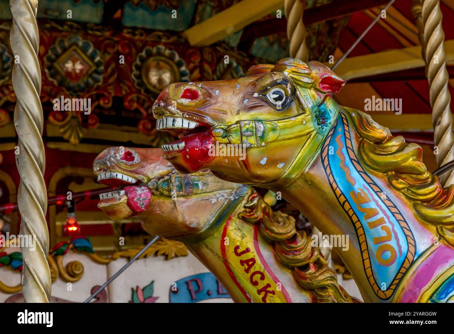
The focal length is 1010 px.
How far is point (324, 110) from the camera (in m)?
2.201
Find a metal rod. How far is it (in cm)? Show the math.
Location: (122, 269)
Edges: (84, 302), (158, 237)
Apparent size = sqrt((158 - 84)^2 + (302 - 237)^2) = 98 px
True size: about 28.9 cm
Depth = focal length * true size / apparent size = 1010 * 28.9 / 98 = 297.8 cm
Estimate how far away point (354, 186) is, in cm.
220.8
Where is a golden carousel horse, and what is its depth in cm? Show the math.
Location: (218, 227)
Edges: (96, 158), (349, 302)
Apparent size = sqrt((349 - 96)^2 + (302 - 158)^2) = 291 px
True size: about 71.2 cm
Depth = focal length * true size / apparent size = 1010 * 71.2 / 291 = 247.1 cm
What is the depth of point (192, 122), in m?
2.118
